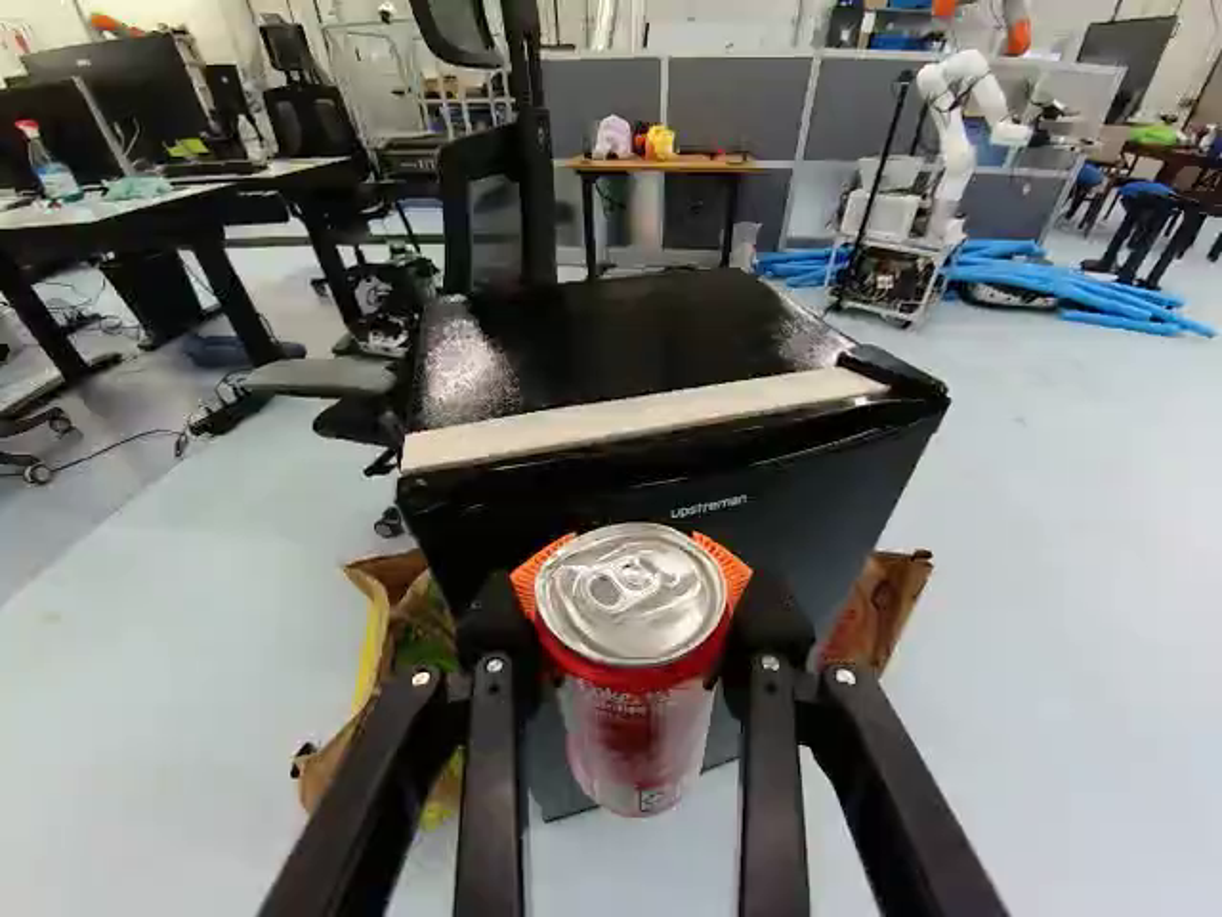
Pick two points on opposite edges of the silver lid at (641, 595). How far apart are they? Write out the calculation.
Physical span ≈ 5.7 cm
Edge pixels: (535, 595), (724, 595)
Apparent span = 724 − 535 = 189 px
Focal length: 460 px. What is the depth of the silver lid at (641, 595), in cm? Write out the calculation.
Depth = focal length × physical span / apparent span = 460 × 5.7 / 189 = 13.9 cm
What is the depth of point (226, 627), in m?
1.152
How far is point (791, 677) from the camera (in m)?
0.126
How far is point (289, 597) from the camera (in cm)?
122.9
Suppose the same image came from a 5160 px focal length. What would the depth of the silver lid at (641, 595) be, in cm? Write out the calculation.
Depth = focal length × physical span / apparent span = 5160 × 5.7 / 189 = 155.6 cm
